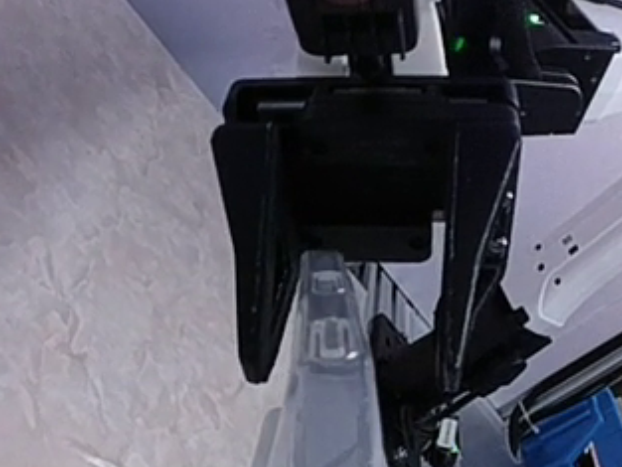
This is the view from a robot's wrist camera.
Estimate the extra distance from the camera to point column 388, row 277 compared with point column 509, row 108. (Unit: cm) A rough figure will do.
Around 60 cm.
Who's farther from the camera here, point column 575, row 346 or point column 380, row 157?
Point column 575, row 346.
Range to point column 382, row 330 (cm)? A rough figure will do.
Around 69 cm.
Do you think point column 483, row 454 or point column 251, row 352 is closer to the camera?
Point column 251, row 352.
